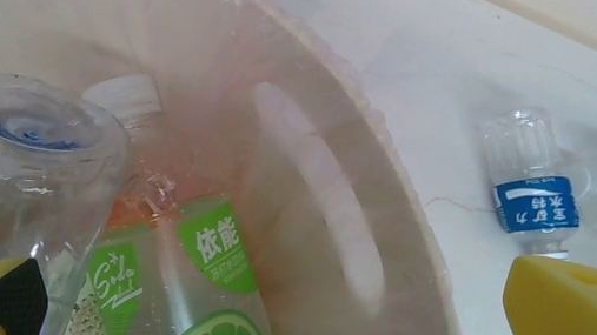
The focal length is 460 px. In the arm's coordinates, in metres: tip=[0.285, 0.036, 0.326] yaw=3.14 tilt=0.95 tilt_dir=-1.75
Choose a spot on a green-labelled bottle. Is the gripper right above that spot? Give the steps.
Green-labelled bottle: pixel (213, 296)
Going straight down, the gripper lands at: (216, 313)
Gap right in the picture ~ -0.001 m
Gap up in the picture ~ 0.006 m
Picture right, in the arm's axes = (cos(yaw), sin(yaw)) = (cos(3.14), sin(3.14)) = (-1.000, 0.002)
Picture up, in the arm's axes = (-sin(yaw), cos(yaw)) = (-0.002, -1.000)
Move = gap right * picture right + gap up * picture up = -0.001 * (-1.000, 0.002) + 0.006 * (-0.002, -1.000) = (0.001, -0.006) m
Goal = tip + move = (0.285, 0.036) + (0.001, -0.006) = (0.286, 0.030) m
Length of the move = sqrt(0.001**2 + (-0.006)**2) = 0.006 m
Lined up (within 0.02 m)? 0.006 < 0.02, so yes
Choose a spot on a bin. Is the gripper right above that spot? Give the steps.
Bin: pixel (290, 39)
Going straight down, the gripper lands at: (216, 313)
Gap right in the picture ~ 0.012 m
Gap up in the picture ~ 0.078 m
Picture right, in the arm's axes = (cos(yaw), sin(yaw)) = (cos(3.14), sin(3.14)) = (-1.000, 0.002)
Picture up, in the arm's axes = (-sin(yaw), cos(yaw)) = (-0.002, -1.000)
Move = gap right * picture right + gap up * picture up = 0.012 * (-1.000, 0.002) + 0.078 * (-0.002, -1.000) = (-0.012, -0.078) m
Goal = tip + move = (0.285, 0.036) + (-0.012, -0.078) = (0.273, -0.042) m
Length of the move = sqrt((-0.012)**2 + (-0.078)**2) = 0.079 m
Lined up (within 0.02 m)? 0.079 >= 0.02, so no
